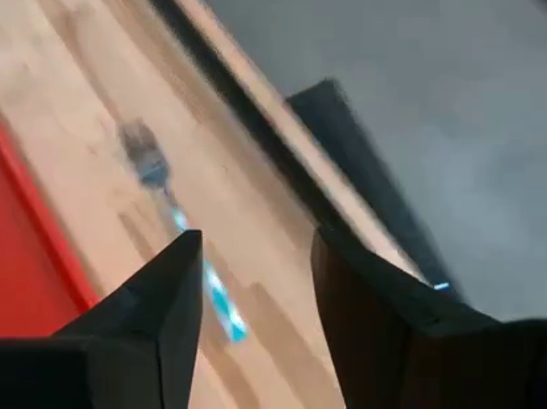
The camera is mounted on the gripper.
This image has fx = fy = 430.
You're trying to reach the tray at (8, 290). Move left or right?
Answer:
Compared with the jaws, the tray at (8, 290) is off to the left.
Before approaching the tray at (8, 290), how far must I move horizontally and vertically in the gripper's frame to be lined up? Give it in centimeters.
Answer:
The in-plane displacement from the gripper axis to the tray at (8, 290) amounts to 18.6 cm to the left and 16.5 cm down.
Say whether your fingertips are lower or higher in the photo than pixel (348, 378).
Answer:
The fingertips are higher in the photo.
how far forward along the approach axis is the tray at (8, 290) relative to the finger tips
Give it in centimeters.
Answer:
In the gripper's forward direction, the gap from the tips to the tray at (8, 290) measures 20.6 cm.
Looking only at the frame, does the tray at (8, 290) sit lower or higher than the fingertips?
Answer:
In the frame, the tray at (8, 290) appears lower than the fingertips.
